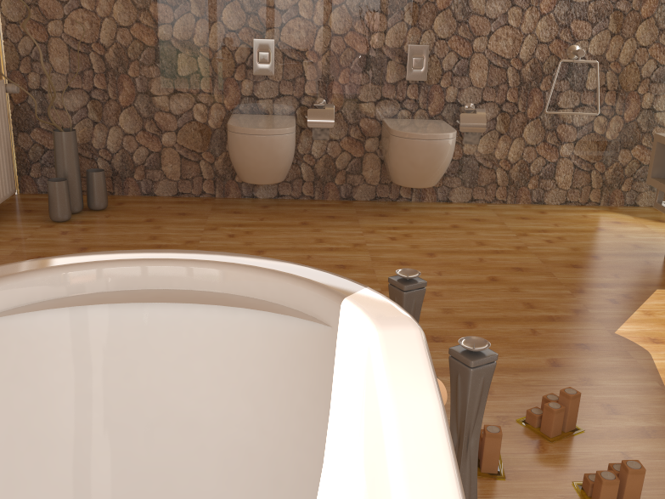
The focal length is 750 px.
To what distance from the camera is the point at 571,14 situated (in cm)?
433

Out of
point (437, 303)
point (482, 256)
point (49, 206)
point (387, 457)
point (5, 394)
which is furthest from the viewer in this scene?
point (49, 206)

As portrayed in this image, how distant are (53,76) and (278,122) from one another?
1318mm

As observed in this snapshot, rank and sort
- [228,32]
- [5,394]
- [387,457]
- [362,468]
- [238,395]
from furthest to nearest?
[228,32], [238,395], [5,394], [362,468], [387,457]

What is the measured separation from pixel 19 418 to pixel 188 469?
32cm

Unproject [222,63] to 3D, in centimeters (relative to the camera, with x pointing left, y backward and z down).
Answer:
(63, -431, -106)

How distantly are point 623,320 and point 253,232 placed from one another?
187 cm

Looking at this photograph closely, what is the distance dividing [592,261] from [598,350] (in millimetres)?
1065

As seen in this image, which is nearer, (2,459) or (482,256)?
(2,459)

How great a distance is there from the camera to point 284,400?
138 cm

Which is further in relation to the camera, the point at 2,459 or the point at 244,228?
the point at 244,228

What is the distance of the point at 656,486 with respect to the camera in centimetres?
194

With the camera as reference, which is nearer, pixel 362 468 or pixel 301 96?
pixel 362 468

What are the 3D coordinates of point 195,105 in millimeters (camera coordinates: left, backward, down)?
(789, -4376, -828)

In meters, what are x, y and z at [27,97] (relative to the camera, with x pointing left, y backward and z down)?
(1.73, -4.31, -0.86)

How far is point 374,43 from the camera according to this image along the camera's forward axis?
14.2ft

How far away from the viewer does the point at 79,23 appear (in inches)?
154

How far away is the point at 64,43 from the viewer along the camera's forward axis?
166 inches

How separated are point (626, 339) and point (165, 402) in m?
1.98

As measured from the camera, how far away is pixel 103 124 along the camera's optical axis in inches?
172

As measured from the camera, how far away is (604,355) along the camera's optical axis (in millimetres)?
2671

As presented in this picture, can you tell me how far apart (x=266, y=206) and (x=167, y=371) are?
303 centimetres

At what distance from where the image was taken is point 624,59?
4430 mm
